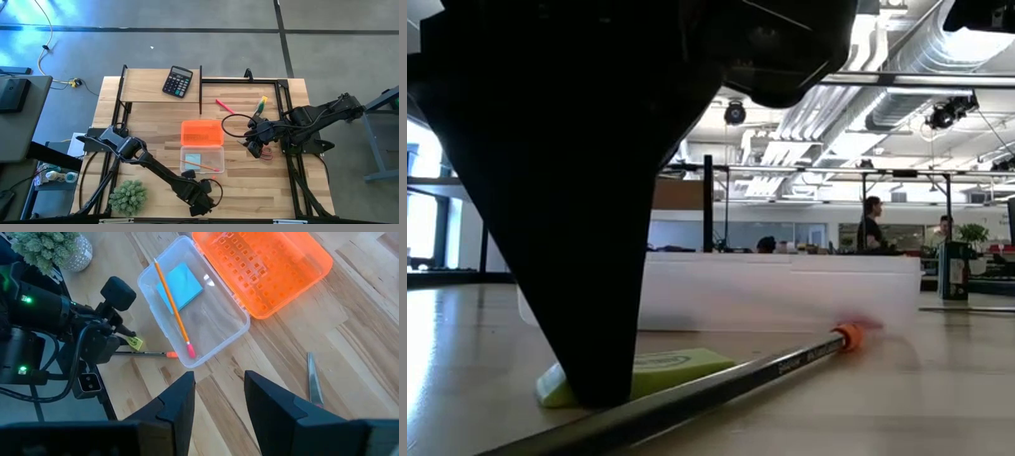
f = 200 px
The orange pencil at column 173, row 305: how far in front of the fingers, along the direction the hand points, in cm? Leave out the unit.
28.2
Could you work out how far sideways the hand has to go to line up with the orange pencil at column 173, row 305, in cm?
left 6.6
